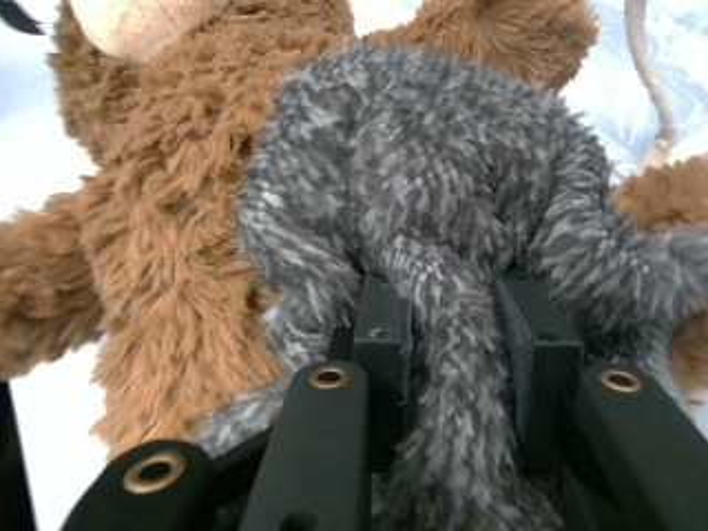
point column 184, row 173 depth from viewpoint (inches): 5.5
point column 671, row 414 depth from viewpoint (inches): 2.3
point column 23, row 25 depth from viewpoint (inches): 7.9
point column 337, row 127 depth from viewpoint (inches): 4.0
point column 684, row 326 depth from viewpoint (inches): 3.6
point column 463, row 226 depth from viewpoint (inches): 3.5
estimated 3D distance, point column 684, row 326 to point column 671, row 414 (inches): 1.8
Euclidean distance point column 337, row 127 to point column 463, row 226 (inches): 1.4
